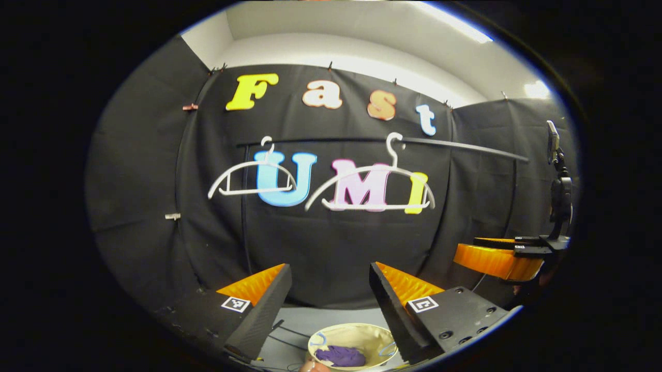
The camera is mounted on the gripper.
Report the depth value at the spot at pixel (340, 311). Measure in m. Reply in plain English.
0.803 m or so.

farther from camera: the spot at pixel (433, 85) than the spot at pixel (210, 132)? Reply YES or NO.
YES

Where along the depth axis is the spot at pixel (343, 259), counting from the camera in m? Reply in plain English.
Depth: 0.836 m.

What's the depth to the spot at pixel (223, 165) in m? Reply in plain English.
It's about 0.741 m away.

please estimate depth for the spot at pixel (287, 219)
Measure in m. Reply in plain English.
Approximately 0.807 m.

What depth would a depth sensor at the camera report for the spot at pixel (295, 128) in m? Reply in plain English.
About 0.814 m from the camera.

Distance between the spot at pixel (433, 85) and the spot at pixel (223, 165) please
Measure in m. Reply in plain English.
Around 1.894 m, point to point.

